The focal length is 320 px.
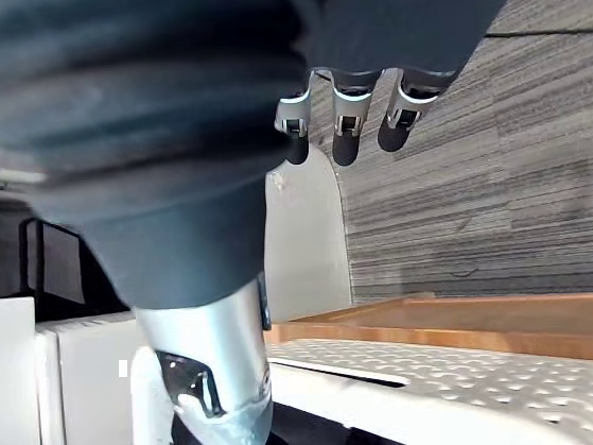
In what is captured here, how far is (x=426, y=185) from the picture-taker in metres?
0.680

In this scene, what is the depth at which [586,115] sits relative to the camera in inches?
19.52

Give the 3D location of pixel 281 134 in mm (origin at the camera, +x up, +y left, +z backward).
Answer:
(17, 3, -63)

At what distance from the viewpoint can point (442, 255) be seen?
2.118 ft

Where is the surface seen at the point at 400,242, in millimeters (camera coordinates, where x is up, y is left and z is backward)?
(-46, -233, -716)

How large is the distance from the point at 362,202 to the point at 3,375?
70.2 centimetres

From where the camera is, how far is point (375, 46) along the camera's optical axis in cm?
6.7

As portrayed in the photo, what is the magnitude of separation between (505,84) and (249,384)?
2.300 ft

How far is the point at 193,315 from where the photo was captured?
61mm

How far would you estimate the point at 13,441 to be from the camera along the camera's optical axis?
0.314 metres

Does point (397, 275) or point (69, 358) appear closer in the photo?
point (69, 358)

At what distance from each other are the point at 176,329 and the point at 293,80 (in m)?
0.052

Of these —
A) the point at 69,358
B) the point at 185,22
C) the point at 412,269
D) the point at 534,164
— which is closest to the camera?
the point at 185,22

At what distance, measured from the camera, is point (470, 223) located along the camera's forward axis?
1.998ft

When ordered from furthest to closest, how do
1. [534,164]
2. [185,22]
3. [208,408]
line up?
[534,164]
[208,408]
[185,22]

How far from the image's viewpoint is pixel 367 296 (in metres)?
0.770

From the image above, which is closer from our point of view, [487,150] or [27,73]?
[27,73]

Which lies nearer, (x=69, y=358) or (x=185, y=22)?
(x=185, y=22)

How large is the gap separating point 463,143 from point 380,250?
280 millimetres

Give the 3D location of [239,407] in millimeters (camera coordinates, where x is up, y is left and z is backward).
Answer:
(-41, 13, -70)

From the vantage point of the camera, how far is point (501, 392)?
9.9 centimetres
